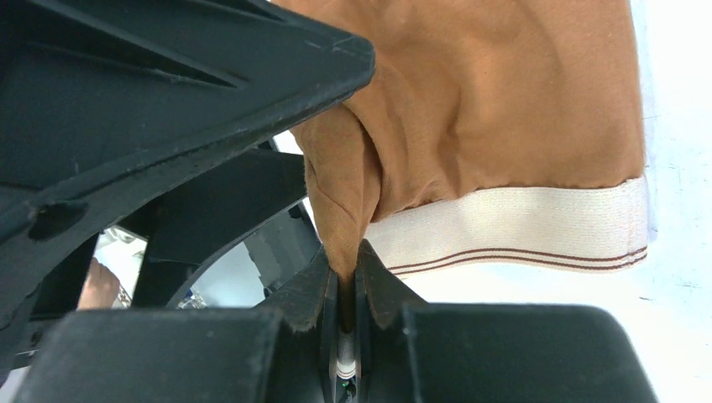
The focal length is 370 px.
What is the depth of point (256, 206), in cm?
17.4
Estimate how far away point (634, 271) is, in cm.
14.8
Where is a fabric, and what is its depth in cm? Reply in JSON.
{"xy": [498, 104], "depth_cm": 14.2}
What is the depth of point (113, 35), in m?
0.070
